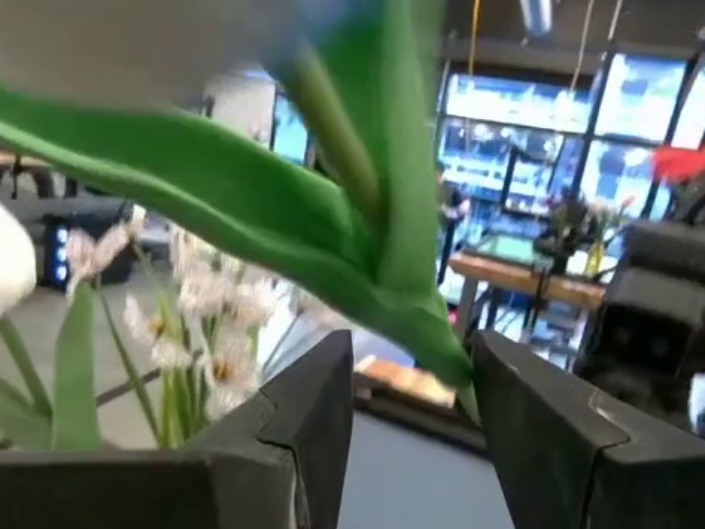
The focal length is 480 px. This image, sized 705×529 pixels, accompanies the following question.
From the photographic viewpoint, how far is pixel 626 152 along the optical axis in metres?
3.608

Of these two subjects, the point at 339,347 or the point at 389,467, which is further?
the point at 389,467

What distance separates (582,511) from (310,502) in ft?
0.118

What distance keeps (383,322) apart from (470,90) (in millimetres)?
4161

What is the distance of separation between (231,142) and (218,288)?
0.127 meters

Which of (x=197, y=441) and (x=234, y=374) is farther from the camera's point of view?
(x=234, y=374)

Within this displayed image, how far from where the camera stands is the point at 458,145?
12.452 ft

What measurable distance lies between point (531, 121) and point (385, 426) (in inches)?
144.09

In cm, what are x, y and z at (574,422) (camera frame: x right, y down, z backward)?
(3.0, 2.1, -6.3)

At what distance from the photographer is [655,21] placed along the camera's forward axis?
12.209 ft

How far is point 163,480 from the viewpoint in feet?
0.117

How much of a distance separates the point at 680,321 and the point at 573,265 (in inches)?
72.42

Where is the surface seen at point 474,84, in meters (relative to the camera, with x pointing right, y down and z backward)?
(0.992, -1.460, -3.882)

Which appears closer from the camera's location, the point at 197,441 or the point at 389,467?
the point at 197,441

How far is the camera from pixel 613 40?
379.8 centimetres

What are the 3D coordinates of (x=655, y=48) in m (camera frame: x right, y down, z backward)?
(2.392, -1.708, -3.718)

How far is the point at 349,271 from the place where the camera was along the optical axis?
9.1 cm

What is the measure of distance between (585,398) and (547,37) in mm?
4541

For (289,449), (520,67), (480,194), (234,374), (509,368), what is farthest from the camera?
(520,67)

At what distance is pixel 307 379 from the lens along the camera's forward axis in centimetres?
7.9

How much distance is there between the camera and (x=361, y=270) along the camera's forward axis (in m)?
0.092

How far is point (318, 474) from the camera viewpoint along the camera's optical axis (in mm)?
71

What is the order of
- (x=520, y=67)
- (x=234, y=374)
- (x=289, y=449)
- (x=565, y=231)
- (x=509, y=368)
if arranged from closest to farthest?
(x=289, y=449), (x=509, y=368), (x=234, y=374), (x=565, y=231), (x=520, y=67)
